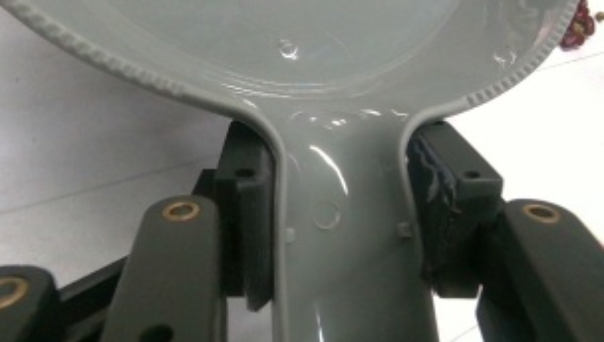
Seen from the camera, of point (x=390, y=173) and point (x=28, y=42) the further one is point (x=28, y=42).
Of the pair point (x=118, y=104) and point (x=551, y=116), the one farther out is point (x=551, y=116).
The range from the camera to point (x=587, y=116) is 22.8 centimeters.
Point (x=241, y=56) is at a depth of 11.8 centimeters.
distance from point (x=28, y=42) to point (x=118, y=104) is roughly 3.4 centimeters
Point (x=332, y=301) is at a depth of 8.5 centimeters.
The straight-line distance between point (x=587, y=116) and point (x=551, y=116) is 2.7 centimeters.
